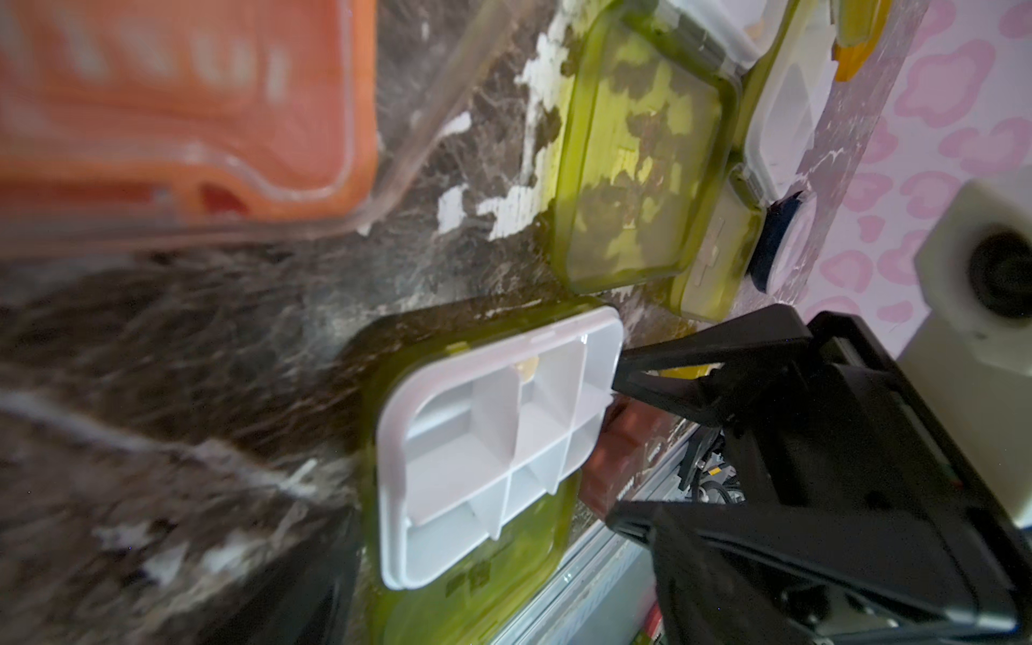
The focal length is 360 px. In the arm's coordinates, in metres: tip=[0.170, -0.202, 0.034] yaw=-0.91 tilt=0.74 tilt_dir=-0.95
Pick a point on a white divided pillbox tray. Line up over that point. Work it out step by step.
White divided pillbox tray: pixel (489, 426)
Going straight down, the gripper lands at: (483, 503)
Gap right in the image ≈ 0.008 m
Gap up in the image ≈ 0.017 m
Image right, in the arm's axes = (cos(yaw), sin(yaw)) = (cos(-0.91), sin(-0.91)) = (0.614, -0.790)
Image up, in the arm's axes = (-sin(yaw), cos(yaw)) = (0.790, 0.614)
Move = gap right * image right + gap up * image up = 0.008 * (0.614, -0.790) + 0.017 * (0.790, 0.614) = (0.018, 0.004) m
Goal = tip + move = (0.170, -0.202) + (0.018, 0.004) = (0.188, -0.198) m
Distance to move = sqrt(0.018^2 + 0.004^2) = 0.018 m
Lined up before the move (within 0.02 m)? 0.018 < 0.02, so yes
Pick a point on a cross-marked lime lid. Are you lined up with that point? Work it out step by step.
Cross-marked lime lid: pixel (653, 106)
Going straight down, the gripper lands at: (483, 503)
Gap right in the image ≈ 0.090 m
Gap up in the image ≈ 0.091 m
Image right, in the arm's axes = (cos(yaw), sin(yaw)) = (cos(-0.91), sin(-0.91)) = (0.614, -0.790)
Image up, in the arm's axes = (-sin(yaw), cos(yaw)) = (0.790, 0.614)
Move = gap right * image right + gap up * image up = 0.090 * (0.614, -0.790) + 0.091 * (0.790, 0.614) = (0.127, -0.015) m
Goal = tip + move = (0.170, -0.202) + (0.127, -0.015) = (0.297, -0.217) m
Distance to move = sqrt(0.127^2 + (-0.015)^2) = 0.128 m
Lined up (within 0.02 m)? 0.128 >= 0.02, so no
